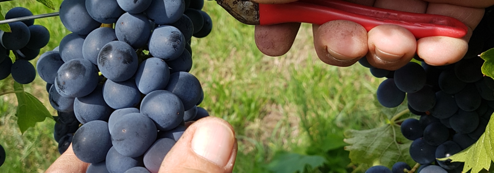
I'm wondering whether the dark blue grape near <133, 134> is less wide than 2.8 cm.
Yes
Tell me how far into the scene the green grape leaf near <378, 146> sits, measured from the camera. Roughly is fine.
38 cm
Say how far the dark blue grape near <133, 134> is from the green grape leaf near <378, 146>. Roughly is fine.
20 cm
